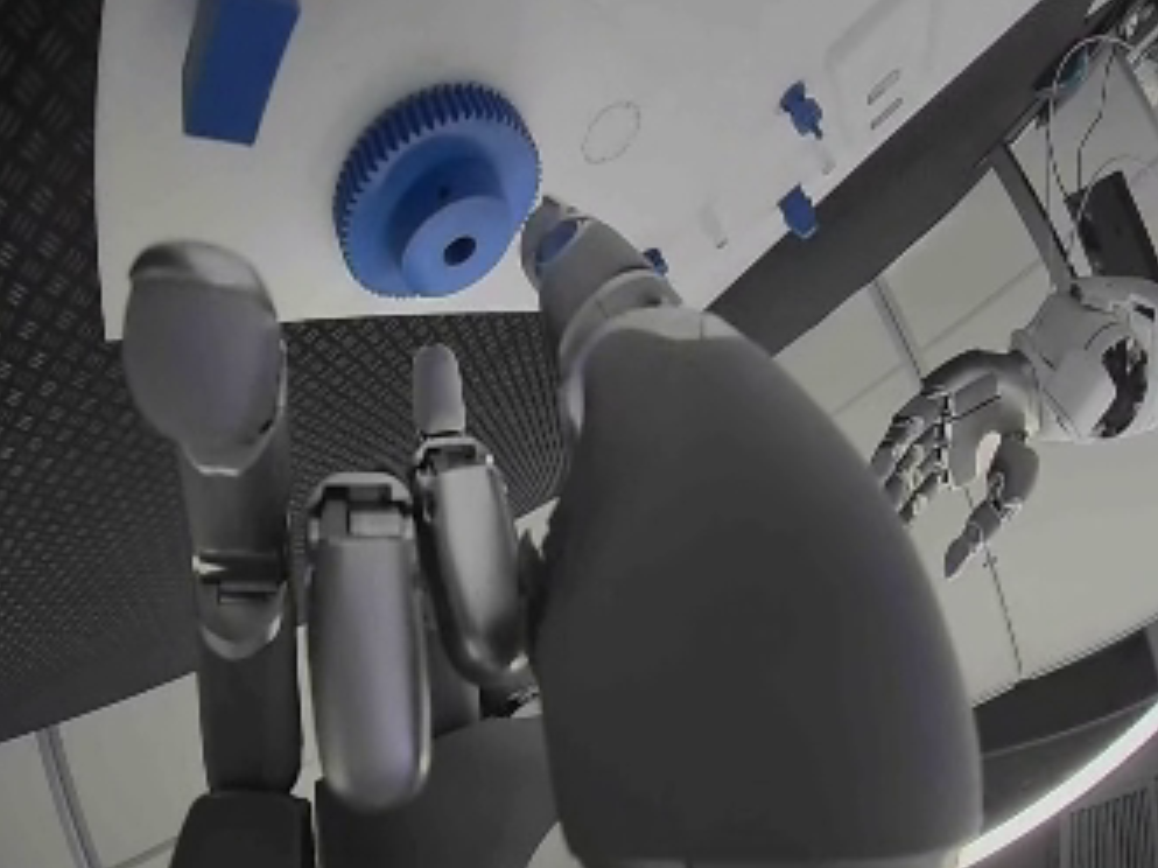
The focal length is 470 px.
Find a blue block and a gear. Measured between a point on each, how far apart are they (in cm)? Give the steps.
Blue block: pixel (243, 36), depth ~ 4.9 cm
Gear: pixel (439, 183), depth ~ 11.1 cm
Gap across the image ~ 1.6 cm
Depth gap = 11.1 - 4.9 = 6.2 cm
Straight-line distance = sqrt(gap across the image**2 + depth gap**2) = sqrt(1.6**2 + 6.2**2) = 6.4 cm
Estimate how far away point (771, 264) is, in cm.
41.7
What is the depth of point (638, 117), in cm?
15.4
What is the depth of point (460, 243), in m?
0.133
